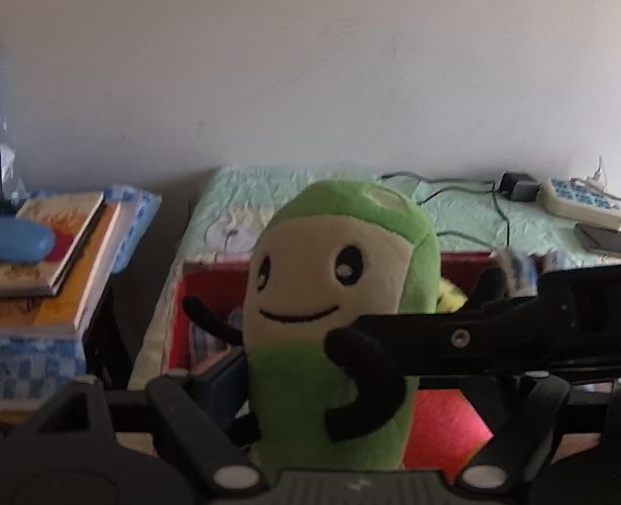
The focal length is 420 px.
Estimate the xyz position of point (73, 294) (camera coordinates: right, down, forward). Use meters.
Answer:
(-0.269, 0.046, 0.422)

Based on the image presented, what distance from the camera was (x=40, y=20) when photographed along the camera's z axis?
1.699 ft

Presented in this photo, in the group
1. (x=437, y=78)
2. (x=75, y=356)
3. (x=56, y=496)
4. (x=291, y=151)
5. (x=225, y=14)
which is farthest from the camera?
(x=291, y=151)

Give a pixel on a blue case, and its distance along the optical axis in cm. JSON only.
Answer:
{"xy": [12, 239], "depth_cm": 42.4}

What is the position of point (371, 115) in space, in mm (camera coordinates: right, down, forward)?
(94, -218, 648)

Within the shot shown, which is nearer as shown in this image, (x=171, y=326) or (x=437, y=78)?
(x=171, y=326)

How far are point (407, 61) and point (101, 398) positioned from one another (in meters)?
0.639

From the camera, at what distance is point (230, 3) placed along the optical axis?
1.773ft

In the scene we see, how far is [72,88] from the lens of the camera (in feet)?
1.950

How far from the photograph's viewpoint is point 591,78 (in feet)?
1.936

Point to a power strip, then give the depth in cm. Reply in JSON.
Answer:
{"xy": [583, 202], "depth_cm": 62.5}

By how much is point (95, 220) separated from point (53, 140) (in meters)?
0.249

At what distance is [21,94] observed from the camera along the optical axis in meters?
0.585

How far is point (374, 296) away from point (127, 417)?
0.223 feet

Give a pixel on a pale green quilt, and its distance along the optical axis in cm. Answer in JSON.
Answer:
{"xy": [464, 208], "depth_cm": 63.5}

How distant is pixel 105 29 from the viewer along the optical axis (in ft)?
1.787

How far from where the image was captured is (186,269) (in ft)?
0.922

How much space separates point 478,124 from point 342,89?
9.45 inches

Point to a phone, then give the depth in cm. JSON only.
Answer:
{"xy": [617, 241], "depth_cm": 57.8}

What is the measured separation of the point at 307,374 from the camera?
11.4cm

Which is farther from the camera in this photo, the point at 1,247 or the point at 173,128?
the point at 173,128
